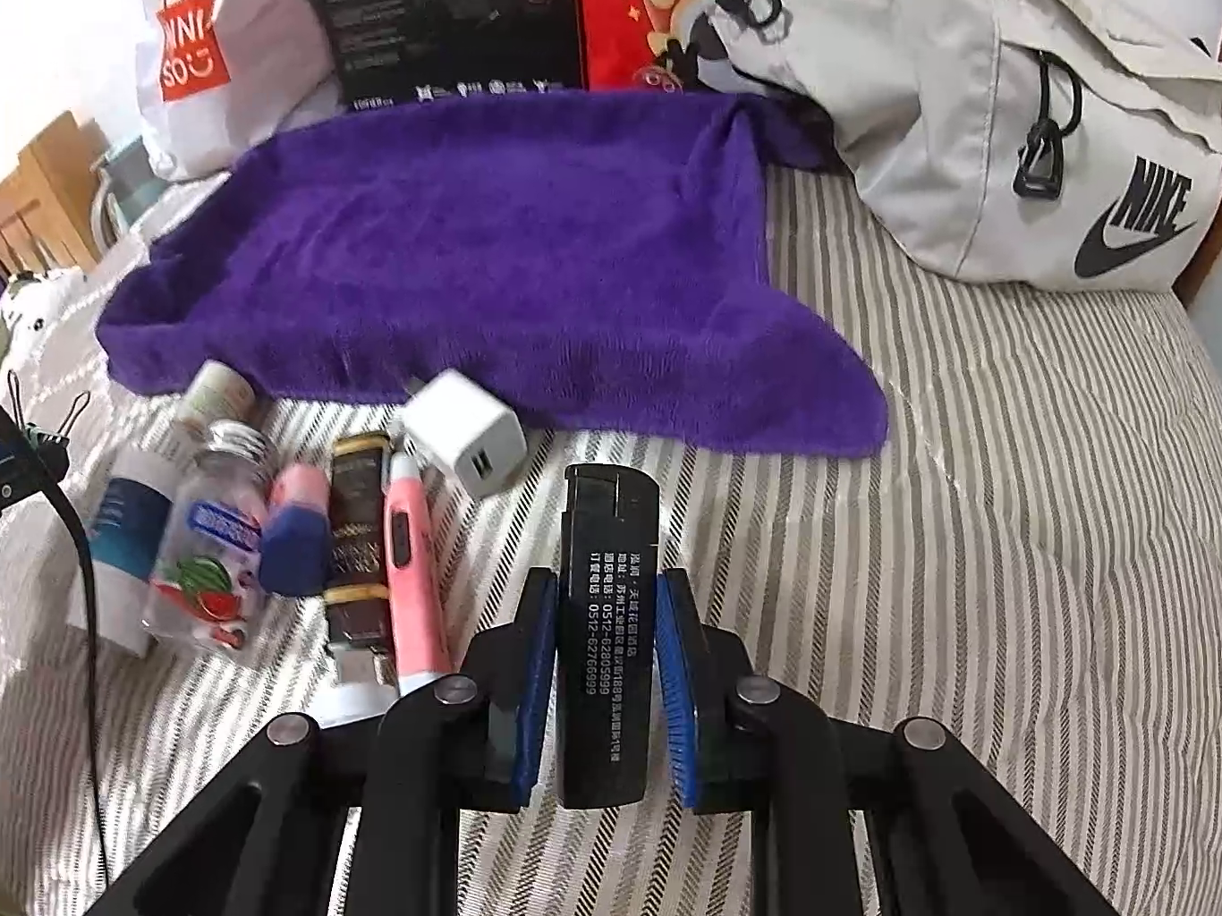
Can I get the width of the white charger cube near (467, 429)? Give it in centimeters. around 2.7 centimeters
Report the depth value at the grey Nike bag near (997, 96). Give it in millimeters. around 144 millimeters
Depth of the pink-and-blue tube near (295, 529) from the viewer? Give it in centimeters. around 14.1 centimeters
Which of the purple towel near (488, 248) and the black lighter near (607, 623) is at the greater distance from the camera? the purple towel
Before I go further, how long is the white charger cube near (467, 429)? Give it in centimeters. around 4.3 centimeters
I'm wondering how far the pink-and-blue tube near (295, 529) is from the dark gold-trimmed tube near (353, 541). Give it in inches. around 0.8 inches
